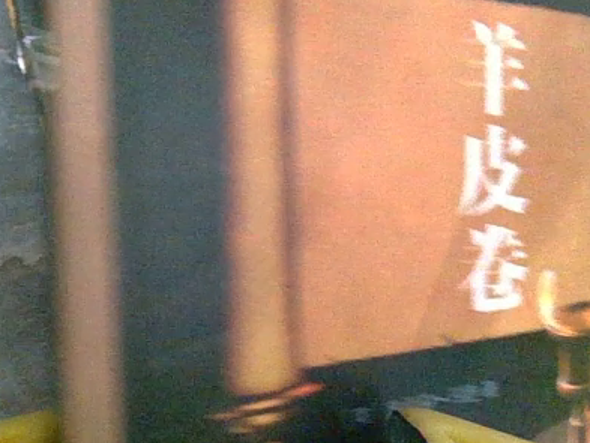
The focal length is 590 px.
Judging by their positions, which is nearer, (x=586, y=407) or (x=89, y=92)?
(x=89, y=92)

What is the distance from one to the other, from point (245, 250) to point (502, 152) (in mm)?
51

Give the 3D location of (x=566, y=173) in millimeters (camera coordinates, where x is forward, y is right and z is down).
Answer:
(115, 50, -9)

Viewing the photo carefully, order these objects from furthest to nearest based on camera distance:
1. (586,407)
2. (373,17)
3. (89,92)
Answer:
(586,407)
(373,17)
(89,92)

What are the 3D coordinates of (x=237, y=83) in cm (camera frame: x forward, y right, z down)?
(8.0, -0.8, -1.9)

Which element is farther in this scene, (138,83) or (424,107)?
(424,107)

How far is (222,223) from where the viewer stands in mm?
79

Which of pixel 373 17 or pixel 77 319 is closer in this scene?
pixel 77 319

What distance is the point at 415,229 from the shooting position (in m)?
0.10

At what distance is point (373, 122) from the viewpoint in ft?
0.30

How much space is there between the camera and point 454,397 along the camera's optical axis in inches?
4.01

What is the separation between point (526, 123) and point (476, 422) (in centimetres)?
5.3

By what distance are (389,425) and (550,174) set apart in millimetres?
54

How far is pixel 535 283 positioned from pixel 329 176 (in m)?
0.05

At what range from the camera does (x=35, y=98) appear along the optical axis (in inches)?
3.61

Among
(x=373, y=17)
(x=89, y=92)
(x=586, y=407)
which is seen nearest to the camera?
(x=89, y=92)

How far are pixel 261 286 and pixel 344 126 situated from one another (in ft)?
0.09

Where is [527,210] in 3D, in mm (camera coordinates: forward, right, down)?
(110, 41, -2)

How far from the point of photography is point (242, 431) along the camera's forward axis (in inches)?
3.22

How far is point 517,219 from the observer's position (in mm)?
108

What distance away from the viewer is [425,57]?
0.10 metres

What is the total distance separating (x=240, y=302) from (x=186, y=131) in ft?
0.08

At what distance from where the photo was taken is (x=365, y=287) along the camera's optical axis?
9.2 cm
